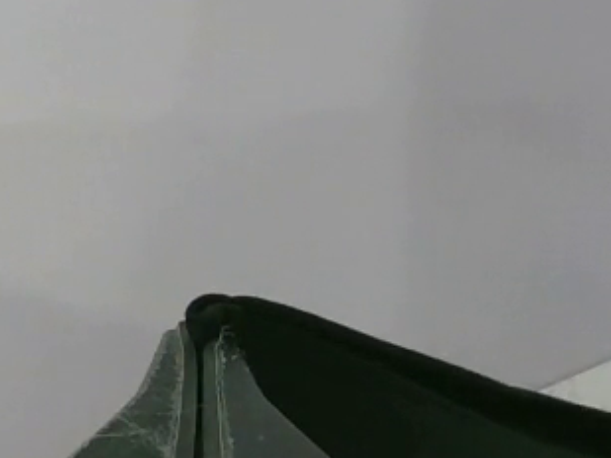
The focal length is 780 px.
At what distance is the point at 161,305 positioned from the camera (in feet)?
2.84

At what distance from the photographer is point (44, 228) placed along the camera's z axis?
81.4 cm

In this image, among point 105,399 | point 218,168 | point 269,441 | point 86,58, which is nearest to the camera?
point 269,441

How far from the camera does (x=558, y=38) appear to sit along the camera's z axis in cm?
69.9

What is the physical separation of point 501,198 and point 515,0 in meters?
0.19

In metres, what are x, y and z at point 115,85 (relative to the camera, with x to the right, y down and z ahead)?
(-0.182, -0.137, 0.727)

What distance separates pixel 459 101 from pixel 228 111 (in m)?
0.21

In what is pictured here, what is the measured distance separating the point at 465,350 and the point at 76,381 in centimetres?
46.7

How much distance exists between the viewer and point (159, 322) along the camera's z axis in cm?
87.8

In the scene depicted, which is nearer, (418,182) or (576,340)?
(418,182)

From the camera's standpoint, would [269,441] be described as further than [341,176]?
No

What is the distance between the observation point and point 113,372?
3.027 feet

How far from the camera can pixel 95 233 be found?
0.82 m

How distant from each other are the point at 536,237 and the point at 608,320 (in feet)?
0.45

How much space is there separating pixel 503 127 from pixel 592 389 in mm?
322

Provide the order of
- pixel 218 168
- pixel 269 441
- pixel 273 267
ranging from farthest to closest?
pixel 273 267, pixel 218 168, pixel 269 441

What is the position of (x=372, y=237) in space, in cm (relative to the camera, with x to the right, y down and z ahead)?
(6.7, 0.9, 81.1)

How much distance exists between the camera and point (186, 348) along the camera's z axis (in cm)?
13.0

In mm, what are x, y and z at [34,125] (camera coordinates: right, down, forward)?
(-271, -104, 750)

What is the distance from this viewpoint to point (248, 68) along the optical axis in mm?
716

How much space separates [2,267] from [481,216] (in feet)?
1.71

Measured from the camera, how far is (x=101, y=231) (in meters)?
0.81
